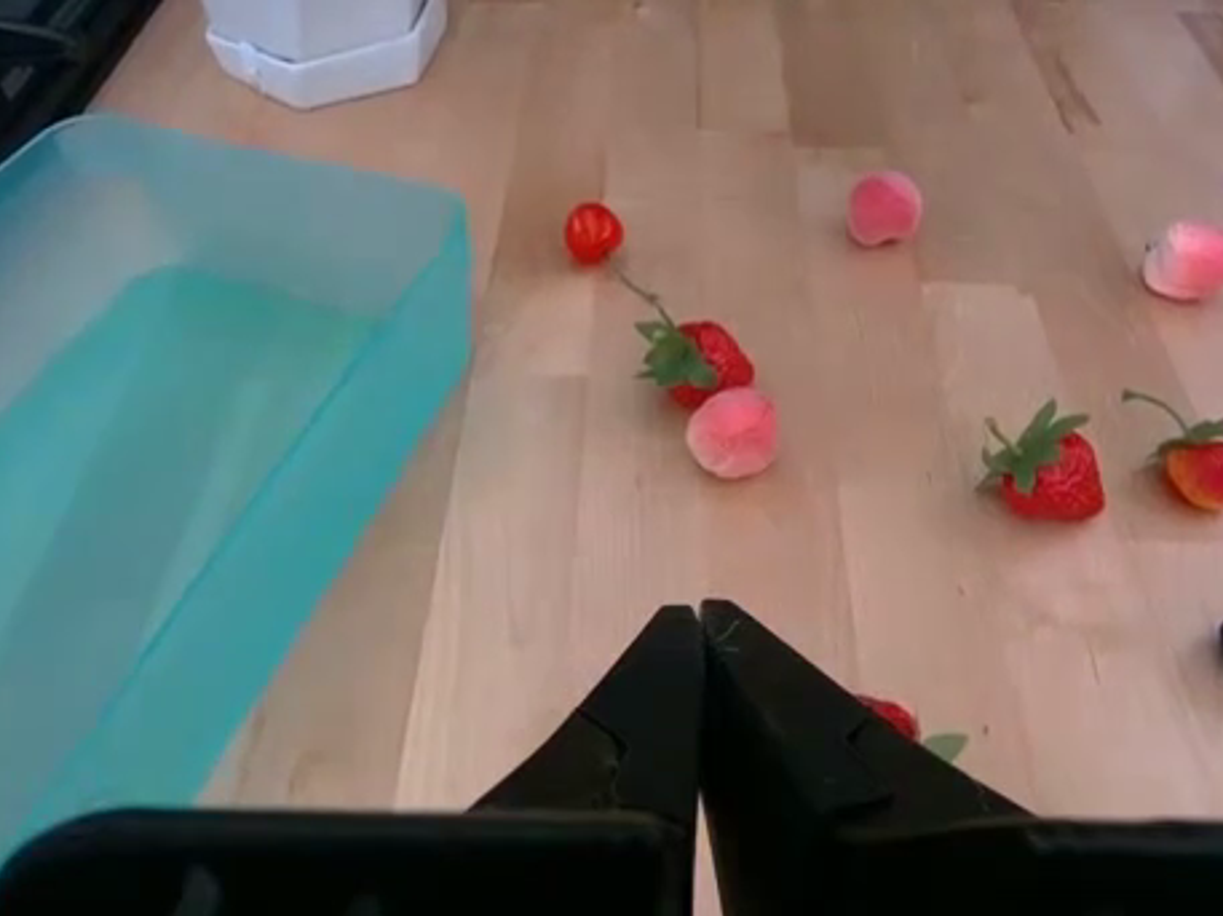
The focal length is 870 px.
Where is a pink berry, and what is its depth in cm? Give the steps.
Pixel: (731, 427)
Endpoints: (730, 389), (730, 478)
Apparent span = 478 - 389 = 89 px
Actual span ~ 3.1 cm
Distance from the camera = focal length * actual span / apparent span = 870 * 3.1 / 89 = 30.3 cm
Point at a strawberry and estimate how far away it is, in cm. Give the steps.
Pixel: (1042, 467)
Endpoints: (1028, 425), (1051, 518)
Apparent span = sqrt((1051 - 1028)**2 + (518 - 425)**2) = 96 px
Actual span ~ 3.4 cm
Distance from the camera = focal length * actual span / apparent span = 870 * 3.4 / 96 = 30.8 cm
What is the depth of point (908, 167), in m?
0.428
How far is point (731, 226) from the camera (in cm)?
40.5
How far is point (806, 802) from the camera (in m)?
0.061
